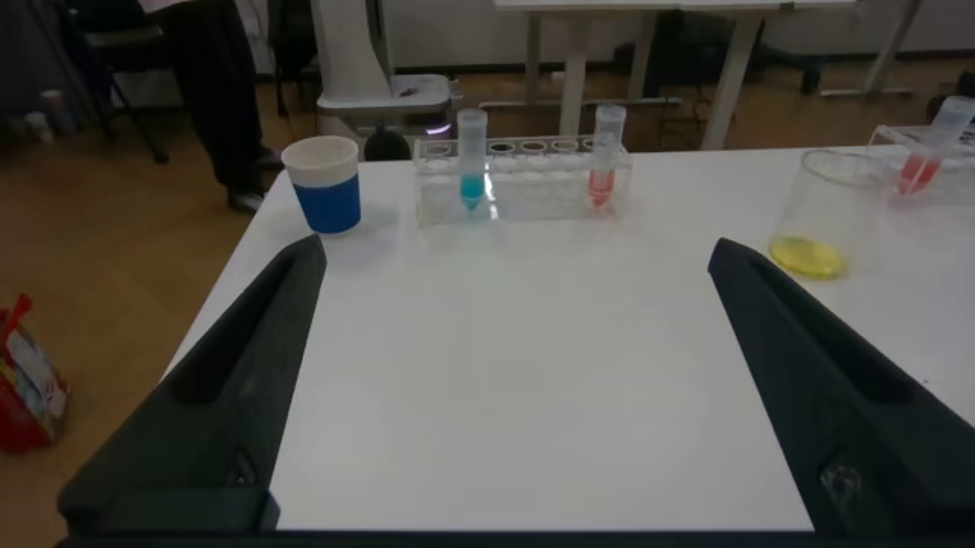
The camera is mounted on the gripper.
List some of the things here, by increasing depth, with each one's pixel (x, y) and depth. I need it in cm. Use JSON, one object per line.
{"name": "white table", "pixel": [549, 375], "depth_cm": 39.2}
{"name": "glass beaker", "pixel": [834, 201], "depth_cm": 43.2}
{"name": "blue and white paper cup", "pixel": [323, 171], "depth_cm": 48.0}
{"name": "clear plastic test tube", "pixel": [471, 124], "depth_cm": 49.0}
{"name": "clear plastic test tube", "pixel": [610, 119], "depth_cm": 50.2}
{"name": "clear plastic test tube", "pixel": [919, 172], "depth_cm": 56.4}
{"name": "white table", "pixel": [733, 63], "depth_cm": 179.3}
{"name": "black chair", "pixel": [104, 38], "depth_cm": 244.6}
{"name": "black chair", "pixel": [291, 38], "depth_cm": 267.3}
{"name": "white table", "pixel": [876, 79], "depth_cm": 286.7}
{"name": "black chair", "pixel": [687, 47], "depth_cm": 306.4}

